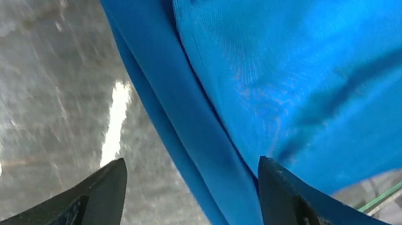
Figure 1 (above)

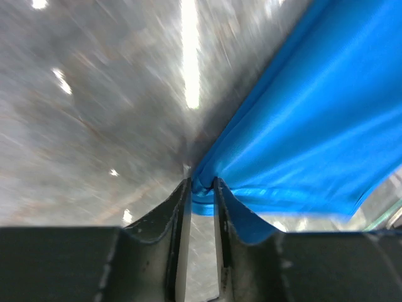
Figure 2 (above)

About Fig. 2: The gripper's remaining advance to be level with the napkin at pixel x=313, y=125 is 36 mm.
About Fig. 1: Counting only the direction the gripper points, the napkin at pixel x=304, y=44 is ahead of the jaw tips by 50 mm.
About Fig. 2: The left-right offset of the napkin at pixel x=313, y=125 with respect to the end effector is 74 mm to the right.
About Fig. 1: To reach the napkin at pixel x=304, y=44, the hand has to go right.
